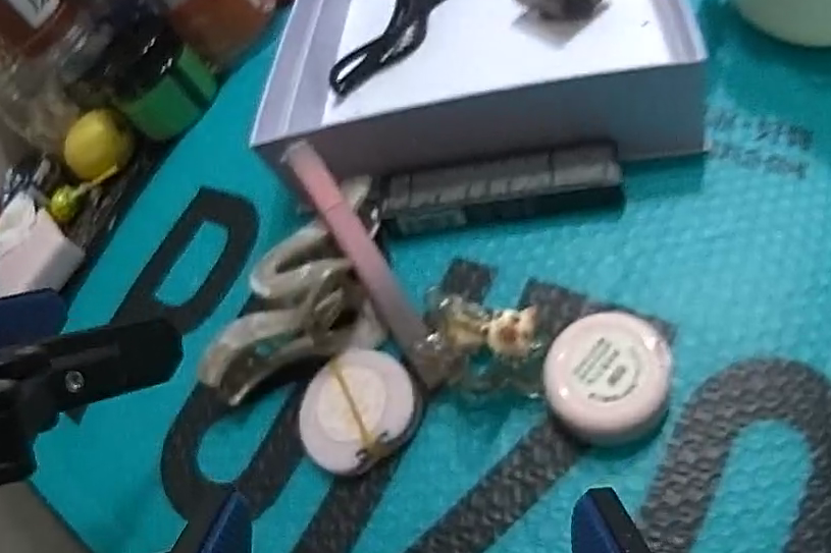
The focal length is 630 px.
**Question:** A person facing toward the camera: which side of the jar is the compact on for them, right or left?
**Answer:** Right

**Question:** If the camera image were flipped horizontally, on which side of the compact would the jar appear, right or left?
**Answer:** Left

